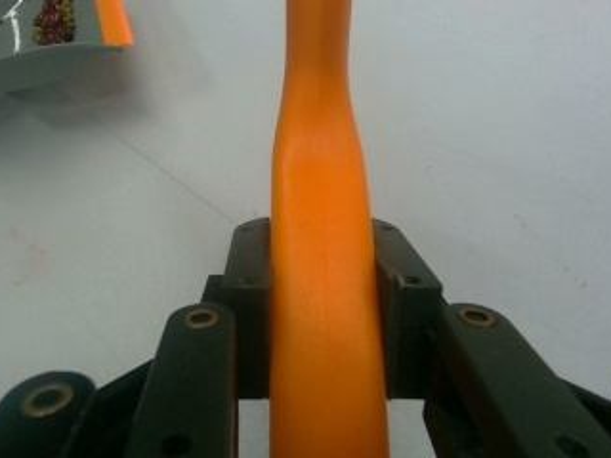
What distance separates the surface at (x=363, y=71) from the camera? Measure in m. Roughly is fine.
0.28 m
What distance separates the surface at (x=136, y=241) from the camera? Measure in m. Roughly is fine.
0.23 m
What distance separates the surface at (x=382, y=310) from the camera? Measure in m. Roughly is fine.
0.08 m
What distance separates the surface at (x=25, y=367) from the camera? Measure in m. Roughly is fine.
0.20 m
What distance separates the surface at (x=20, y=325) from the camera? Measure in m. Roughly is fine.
0.22 m
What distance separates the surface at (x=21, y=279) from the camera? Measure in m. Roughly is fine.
0.23 m
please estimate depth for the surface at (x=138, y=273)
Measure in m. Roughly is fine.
0.22 m
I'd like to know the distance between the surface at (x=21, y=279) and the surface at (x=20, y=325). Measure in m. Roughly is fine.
0.03 m
